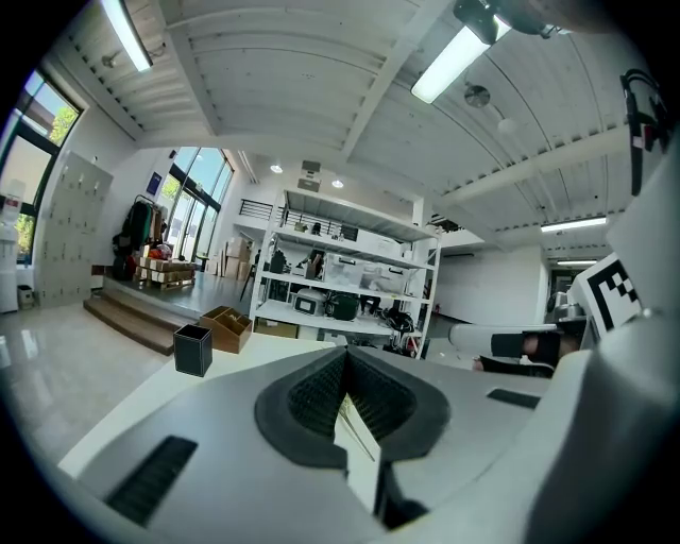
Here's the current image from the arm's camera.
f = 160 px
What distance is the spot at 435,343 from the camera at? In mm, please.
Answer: 2402mm
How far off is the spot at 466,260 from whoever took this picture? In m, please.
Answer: 4.906m
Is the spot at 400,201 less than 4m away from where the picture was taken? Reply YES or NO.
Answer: NO
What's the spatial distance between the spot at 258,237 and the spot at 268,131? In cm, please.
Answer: 560.7cm
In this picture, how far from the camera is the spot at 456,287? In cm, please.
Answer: 516.6cm
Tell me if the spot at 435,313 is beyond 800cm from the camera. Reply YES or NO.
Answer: NO
